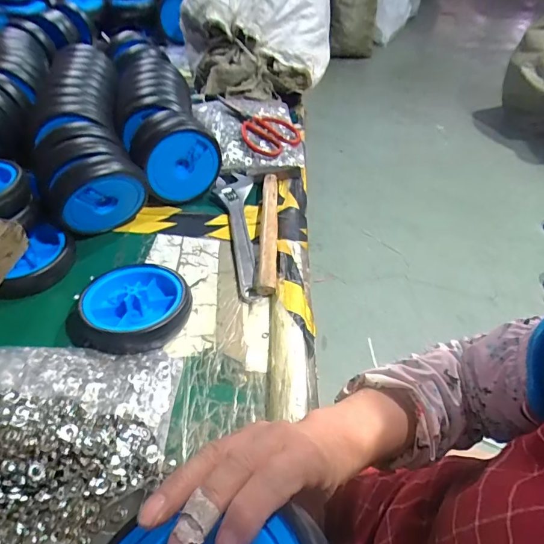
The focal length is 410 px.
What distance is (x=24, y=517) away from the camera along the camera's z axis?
34.8 centimetres

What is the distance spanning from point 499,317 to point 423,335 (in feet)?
1.025

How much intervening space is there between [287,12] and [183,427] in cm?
93.1

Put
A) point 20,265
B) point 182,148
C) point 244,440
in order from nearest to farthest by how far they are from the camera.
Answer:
1. point 244,440
2. point 20,265
3. point 182,148

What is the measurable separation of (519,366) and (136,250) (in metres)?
0.507

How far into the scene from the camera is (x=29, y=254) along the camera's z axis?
0.568m

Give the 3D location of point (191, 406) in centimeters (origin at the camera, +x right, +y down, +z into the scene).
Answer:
(-8.8, 14.6, 44.5)

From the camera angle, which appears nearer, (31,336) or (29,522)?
(29,522)

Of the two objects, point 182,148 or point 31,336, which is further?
point 182,148

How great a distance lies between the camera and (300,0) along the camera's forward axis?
102.1cm

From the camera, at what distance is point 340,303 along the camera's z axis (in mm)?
1485

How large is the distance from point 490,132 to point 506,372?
251.0 cm

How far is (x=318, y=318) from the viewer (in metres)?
1.409

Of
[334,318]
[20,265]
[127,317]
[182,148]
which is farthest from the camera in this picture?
[334,318]

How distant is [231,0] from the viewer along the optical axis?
0.904 metres

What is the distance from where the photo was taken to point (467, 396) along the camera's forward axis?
1.175 ft

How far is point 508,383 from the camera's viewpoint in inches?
12.57

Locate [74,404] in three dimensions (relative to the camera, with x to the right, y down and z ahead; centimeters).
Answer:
(-19.8, 13.3, 40.9)

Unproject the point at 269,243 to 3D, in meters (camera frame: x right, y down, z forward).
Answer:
(-0.003, -0.042, 0.604)

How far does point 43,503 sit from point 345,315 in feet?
3.922

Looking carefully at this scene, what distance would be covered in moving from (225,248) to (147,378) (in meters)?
0.247

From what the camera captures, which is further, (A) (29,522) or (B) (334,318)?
(B) (334,318)

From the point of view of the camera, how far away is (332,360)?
4.292 ft
